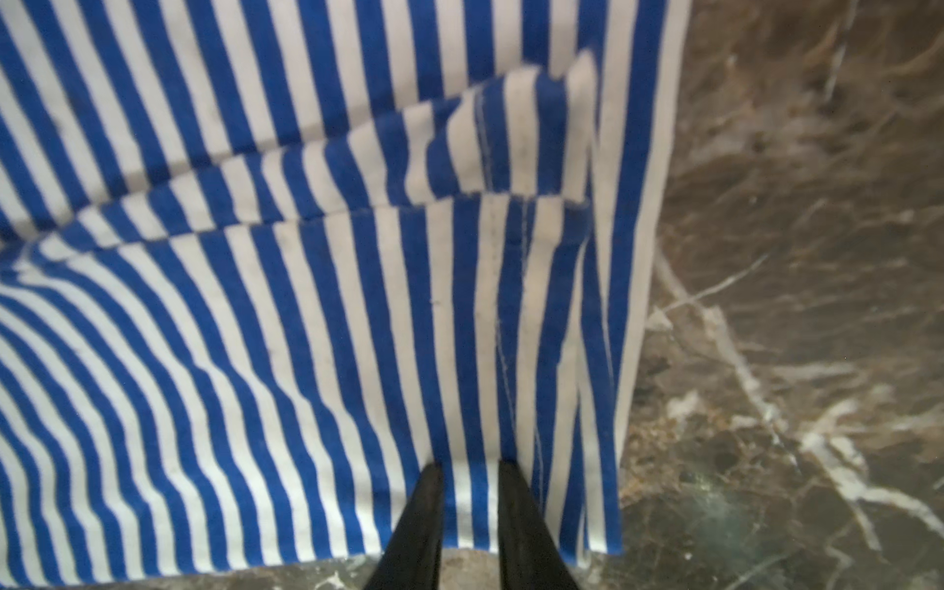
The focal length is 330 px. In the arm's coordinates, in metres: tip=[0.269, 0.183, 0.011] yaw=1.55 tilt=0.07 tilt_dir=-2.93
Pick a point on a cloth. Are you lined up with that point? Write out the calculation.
Cloth: pixel (329, 207)
Going straight down, the gripper lands at: (473, 481)
Offset right in the picture ≈ -0.030 m
Offset up in the picture ≈ 0.071 m
Picture right, in the arm's axes = (cos(yaw), sin(yaw)) = (cos(1.55), sin(1.55)) = (0.021, 1.000)
Picture up, in the arm's axes = (-sin(yaw), cos(yaw)) = (-1.000, 0.021)
Move = offset right × picture right + offset up × picture up = -0.030 × (0.021, 1.000) + 0.071 × (-1.000, 0.021) = (-0.072, -0.029) m
Goal = tip + move = (0.269, 0.183) + (-0.072, -0.029) = (0.197, 0.154) m
Distance to move = √((-0.072)² + (-0.029)²) = 0.078 m
Lined up (within 0.02 m)? 0.078 ≥ 0.02, so no
